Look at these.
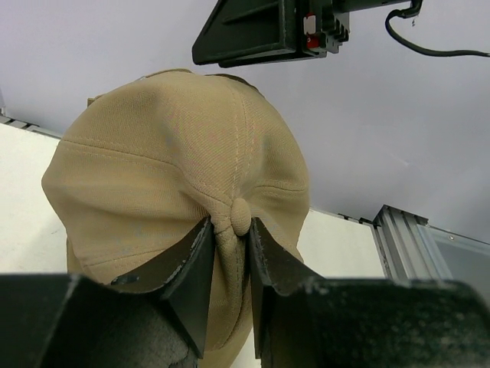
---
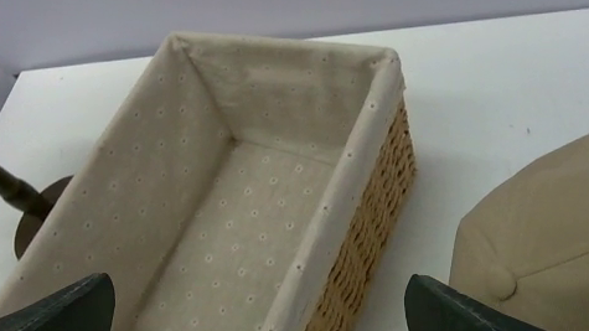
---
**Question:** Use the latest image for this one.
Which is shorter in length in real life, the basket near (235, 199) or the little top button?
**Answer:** little top button

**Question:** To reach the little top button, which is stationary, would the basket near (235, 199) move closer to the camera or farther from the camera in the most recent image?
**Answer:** closer

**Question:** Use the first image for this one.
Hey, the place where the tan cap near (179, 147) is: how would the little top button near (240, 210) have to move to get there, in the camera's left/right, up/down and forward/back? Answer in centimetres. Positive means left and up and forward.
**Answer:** [2.9, 3.0, 0.0]

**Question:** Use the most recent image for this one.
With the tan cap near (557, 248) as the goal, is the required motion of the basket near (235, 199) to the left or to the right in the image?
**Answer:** right

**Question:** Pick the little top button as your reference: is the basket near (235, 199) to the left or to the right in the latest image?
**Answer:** left

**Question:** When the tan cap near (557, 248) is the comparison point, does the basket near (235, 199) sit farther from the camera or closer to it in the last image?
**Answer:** farther

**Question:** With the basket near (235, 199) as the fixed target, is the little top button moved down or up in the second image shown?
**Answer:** up

